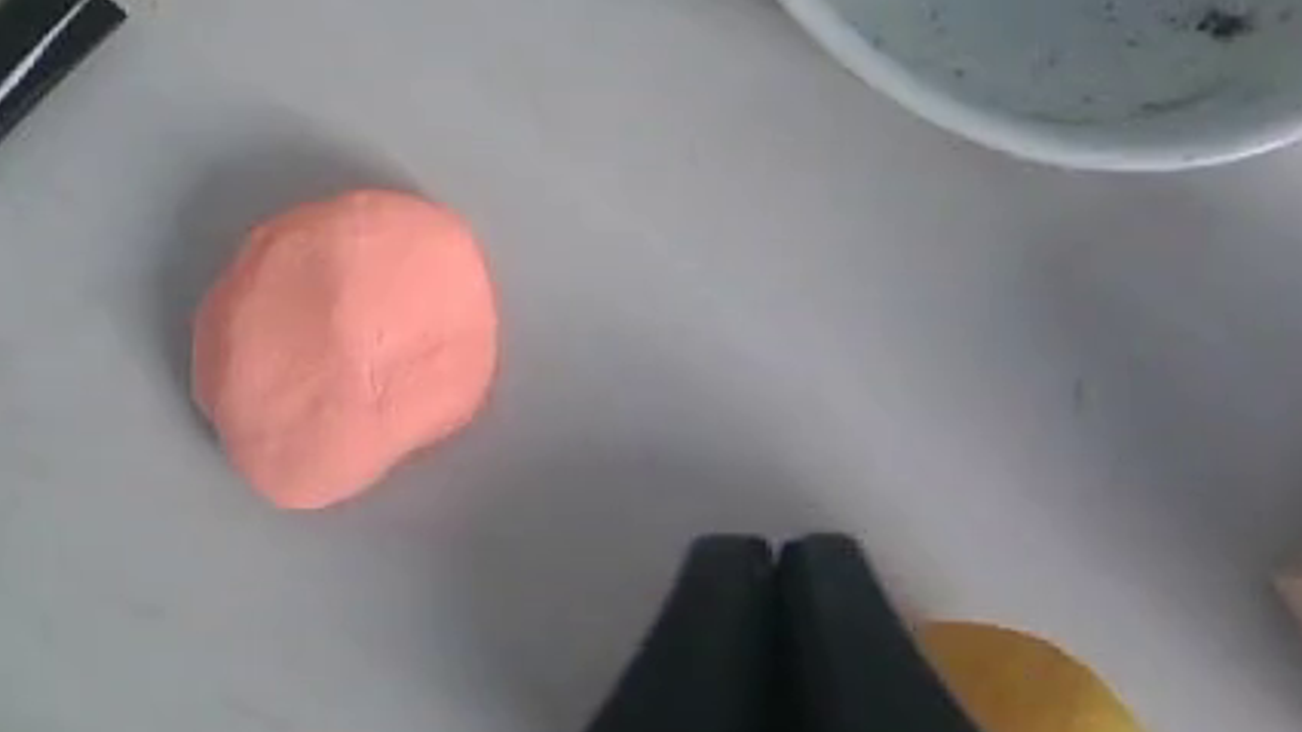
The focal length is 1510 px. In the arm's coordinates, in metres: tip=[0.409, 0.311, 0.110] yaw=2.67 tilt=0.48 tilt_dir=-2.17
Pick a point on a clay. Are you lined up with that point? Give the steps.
Clay: pixel (347, 335)
Where the gripper would land: (701, 523)
Gap right in the picture: about -0.057 m
Gap up in the picture: about 0.030 m
Picture right, in the arm's axes = (cos(yaw), sin(yaw)) = (cos(2.67), sin(2.67)) = (-0.891, 0.454)
Picture up, in the arm's axes = (-sin(yaw), cos(yaw)) = (-0.454, -0.891)
Move = gap right * picture right + gap up * picture up = -0.057 * (-0.891, 0.454) + 0.030 * (-0.454, -0.891) = (0.037, -0.053) m
Goal = tip + move = (0.409, 0.311) + (0.037, -0.053) = (0.446, 0.258) m
Length of the move = sqrt(0.037^2 + (-0.053)^2) = 0.065 m
Lined up (within 0.02 m)? 0.065 >= 0.02, so no
